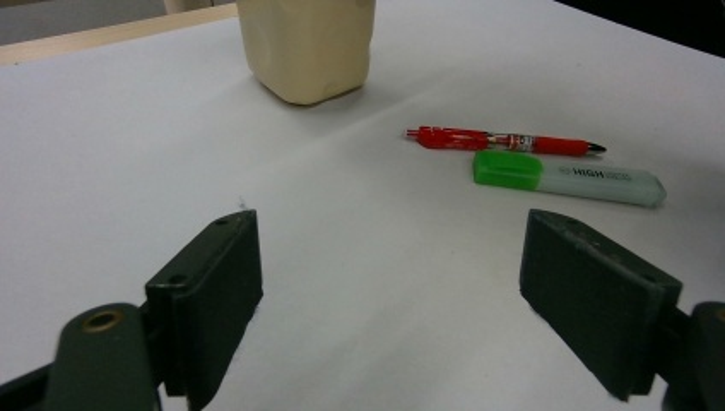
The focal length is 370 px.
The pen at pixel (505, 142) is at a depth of 10.6 in.
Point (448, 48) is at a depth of 15.4 in.
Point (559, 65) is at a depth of 15.0 in.
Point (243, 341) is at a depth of 6.5 in.
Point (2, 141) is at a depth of 9.6 in.
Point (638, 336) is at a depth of 2.6 in.
